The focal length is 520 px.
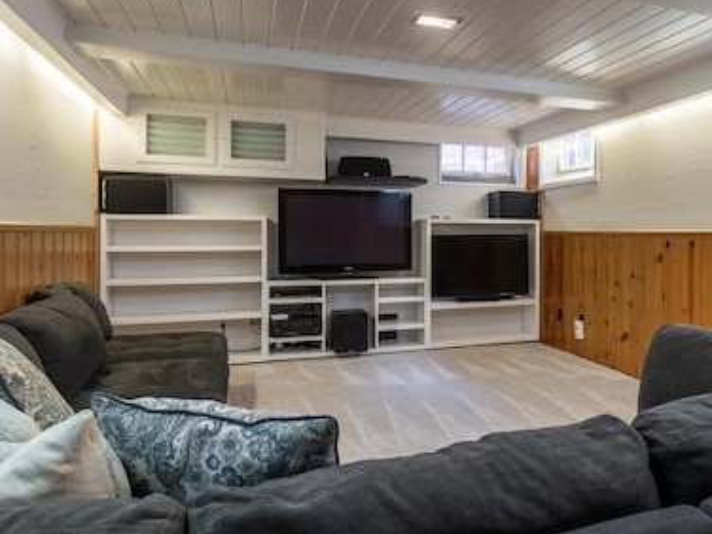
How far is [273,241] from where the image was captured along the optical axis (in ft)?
16.4

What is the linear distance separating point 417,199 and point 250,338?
2045mm

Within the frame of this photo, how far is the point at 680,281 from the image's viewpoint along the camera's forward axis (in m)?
3.22

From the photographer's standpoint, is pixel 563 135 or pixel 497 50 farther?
pixel 563 135

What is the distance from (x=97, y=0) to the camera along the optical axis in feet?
8.73

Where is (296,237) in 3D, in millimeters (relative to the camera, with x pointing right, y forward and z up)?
(-483, 4723, 269)

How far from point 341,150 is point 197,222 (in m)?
1.44

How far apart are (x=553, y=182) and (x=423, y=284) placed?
164cm

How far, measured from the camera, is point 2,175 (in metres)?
2.76

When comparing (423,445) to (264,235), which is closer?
(423,445)

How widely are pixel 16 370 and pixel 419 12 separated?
2.14 m

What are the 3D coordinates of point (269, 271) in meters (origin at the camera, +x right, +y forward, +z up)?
(-0.74, 4.98, -0.03)

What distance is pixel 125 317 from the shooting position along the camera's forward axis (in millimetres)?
4687

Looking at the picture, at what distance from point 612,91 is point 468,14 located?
178cm

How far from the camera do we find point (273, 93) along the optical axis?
4145mm

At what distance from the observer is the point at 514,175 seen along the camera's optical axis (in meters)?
5.41

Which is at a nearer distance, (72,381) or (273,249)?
(72,381)

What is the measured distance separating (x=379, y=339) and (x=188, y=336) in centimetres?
199

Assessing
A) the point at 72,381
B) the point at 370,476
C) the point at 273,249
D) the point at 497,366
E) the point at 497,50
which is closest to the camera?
the point at 370,476

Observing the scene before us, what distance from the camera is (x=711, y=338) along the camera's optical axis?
161 centimetres

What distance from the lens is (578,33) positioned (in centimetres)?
260

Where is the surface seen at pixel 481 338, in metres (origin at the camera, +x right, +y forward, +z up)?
(1.29, 5.10, -0.71)

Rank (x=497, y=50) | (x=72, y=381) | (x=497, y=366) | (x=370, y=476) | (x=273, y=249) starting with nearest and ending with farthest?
1. (x=370, y=476)
2. (x=72, y=381)
3. (x=497, y=50)
4. (x=497, y=366)
5. (x=273, y=249)
